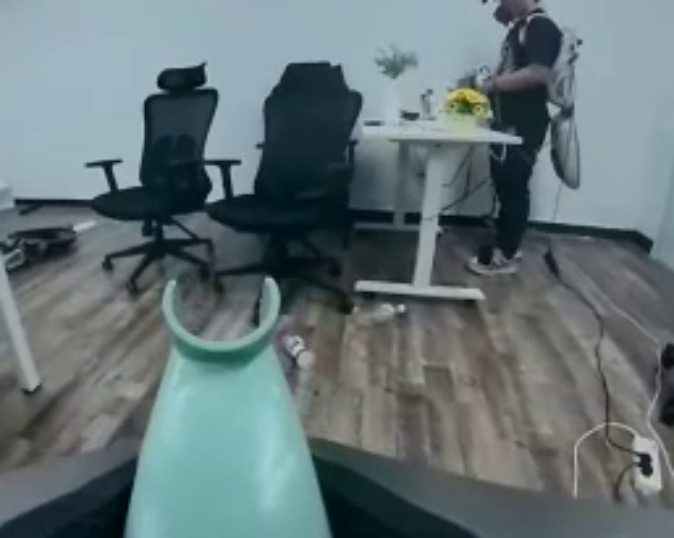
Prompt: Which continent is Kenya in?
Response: Kenya is in Africa.

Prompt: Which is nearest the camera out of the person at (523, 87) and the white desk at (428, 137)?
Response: white desk

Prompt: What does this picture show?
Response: It shows an office-like room with two black chairs, a white desk and a standing person, seen from behind a pale green gripper part.

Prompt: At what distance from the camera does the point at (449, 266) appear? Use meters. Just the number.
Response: 2.32

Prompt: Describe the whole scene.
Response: A room with pale walls and a wood-patterned floor holds two black office chairs and a white desk with plants on it. A person in dark clothes with something on their back stands at the desk. Plastic bottles lie on the floor, and cables run to a white power strip on the right.

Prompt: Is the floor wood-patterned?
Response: Yes, the floor has a wood-plank pattern.

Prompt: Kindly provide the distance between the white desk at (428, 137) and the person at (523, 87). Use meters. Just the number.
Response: 0.77

